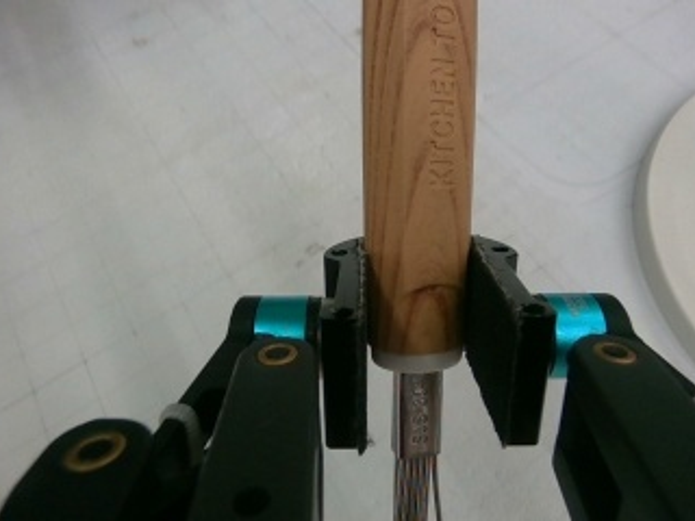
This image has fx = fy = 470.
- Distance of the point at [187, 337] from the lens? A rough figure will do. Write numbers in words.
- Twenty-one centimetres
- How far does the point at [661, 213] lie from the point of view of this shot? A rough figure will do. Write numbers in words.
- Twenty centimetres
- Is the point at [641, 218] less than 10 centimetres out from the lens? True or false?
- False
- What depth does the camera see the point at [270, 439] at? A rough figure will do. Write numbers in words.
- Five centimetres
